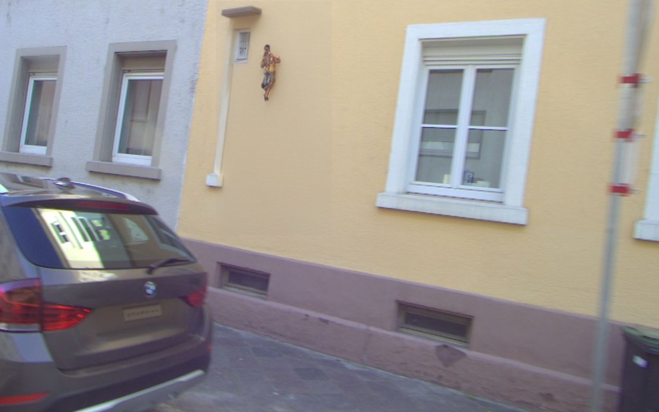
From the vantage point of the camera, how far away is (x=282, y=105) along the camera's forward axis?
657cm

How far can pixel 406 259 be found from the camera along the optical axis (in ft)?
18.3

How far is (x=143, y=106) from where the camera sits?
8.15 m

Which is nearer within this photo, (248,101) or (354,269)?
(354,269)

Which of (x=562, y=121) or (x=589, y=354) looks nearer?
(x=589, y=354)

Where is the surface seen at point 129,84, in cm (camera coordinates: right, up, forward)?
(-310, 181, 773)

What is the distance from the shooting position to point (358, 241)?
5826 mm

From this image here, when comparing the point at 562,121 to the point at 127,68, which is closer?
the point at 562,121

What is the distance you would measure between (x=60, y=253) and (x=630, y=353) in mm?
4357

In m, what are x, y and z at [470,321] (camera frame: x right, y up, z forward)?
(1.39, -1.12, 5.36)

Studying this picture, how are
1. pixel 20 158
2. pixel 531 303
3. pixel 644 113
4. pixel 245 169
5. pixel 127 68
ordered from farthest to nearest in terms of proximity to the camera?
pixel 20 158 → pixel 127 68 → pixel 245 169 → pixel 531 303 → pixel 644 113

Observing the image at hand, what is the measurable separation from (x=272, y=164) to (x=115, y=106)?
9.59ft

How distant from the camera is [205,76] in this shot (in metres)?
6.88

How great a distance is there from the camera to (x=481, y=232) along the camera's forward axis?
5.34 m

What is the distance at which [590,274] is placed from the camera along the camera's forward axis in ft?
16.2

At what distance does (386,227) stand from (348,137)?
108cm

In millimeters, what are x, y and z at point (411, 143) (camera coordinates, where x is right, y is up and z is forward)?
(863, 648, 5753)

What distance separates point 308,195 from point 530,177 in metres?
2.33

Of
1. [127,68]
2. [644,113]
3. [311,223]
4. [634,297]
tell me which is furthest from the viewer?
[127,68]

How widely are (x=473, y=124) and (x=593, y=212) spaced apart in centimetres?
162

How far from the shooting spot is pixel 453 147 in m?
6.14

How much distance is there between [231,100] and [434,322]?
142 inches

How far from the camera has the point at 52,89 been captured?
9166 mm
